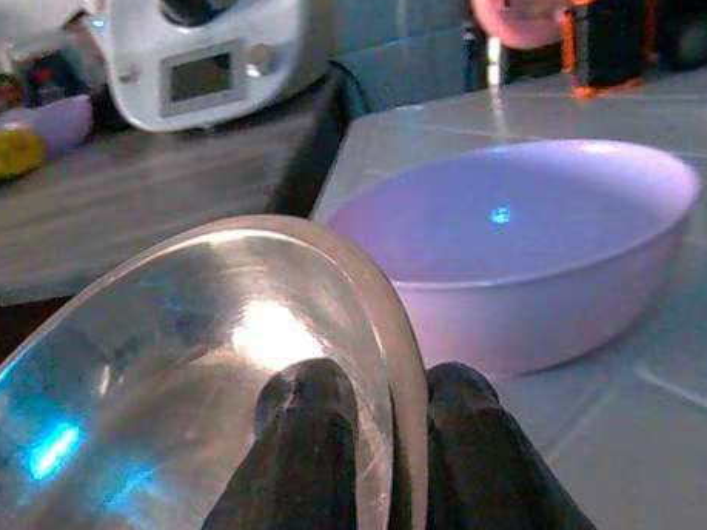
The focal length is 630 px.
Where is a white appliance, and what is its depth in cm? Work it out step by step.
Pixel: (197, 56)
Opposite edges: (108, 59), (327, 59)
Apparent size = 327 - 108 = 219 px
Actual size ~ 28.8 cm
Distance = focal length * actual size / apparent size = 630 * 28.8 / 219 = 82.8 cm
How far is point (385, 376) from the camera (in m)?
0.094
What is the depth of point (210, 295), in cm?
16.4
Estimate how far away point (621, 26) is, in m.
0.534
